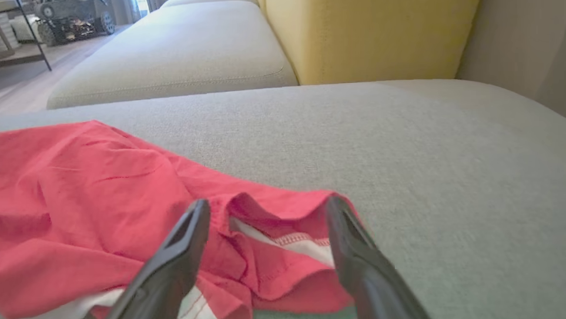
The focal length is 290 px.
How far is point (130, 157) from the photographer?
0.592 feet

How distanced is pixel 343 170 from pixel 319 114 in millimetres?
109

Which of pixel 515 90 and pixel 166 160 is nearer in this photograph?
pixel 166 160

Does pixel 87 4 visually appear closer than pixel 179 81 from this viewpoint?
No

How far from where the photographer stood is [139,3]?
3305 mm

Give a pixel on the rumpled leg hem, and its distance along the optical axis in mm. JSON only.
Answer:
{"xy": [292, 248], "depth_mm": 172}

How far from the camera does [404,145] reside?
28.4 centimetres

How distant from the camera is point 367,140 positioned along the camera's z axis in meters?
0.29

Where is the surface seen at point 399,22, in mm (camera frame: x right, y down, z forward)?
(205, -241, 541)

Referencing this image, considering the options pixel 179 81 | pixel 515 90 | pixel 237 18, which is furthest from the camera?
pixel 237 18

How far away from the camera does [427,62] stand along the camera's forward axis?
0.59 meters

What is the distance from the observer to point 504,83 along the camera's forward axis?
0.53m

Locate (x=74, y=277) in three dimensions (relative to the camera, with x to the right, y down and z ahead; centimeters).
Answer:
(-10.2, 5.7, 12.9)

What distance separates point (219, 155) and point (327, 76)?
390 millimetres

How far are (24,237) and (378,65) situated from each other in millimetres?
586

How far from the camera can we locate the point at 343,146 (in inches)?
11.07

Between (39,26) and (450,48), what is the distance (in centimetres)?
351.0

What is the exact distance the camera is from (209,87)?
1.987 ft
